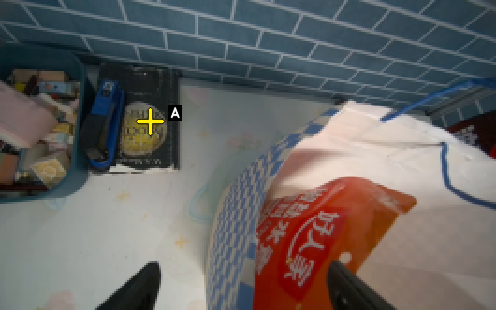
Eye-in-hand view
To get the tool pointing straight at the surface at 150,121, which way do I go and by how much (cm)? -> 18.6 left; 0.6 up
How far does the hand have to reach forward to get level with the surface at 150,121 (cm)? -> 29.0
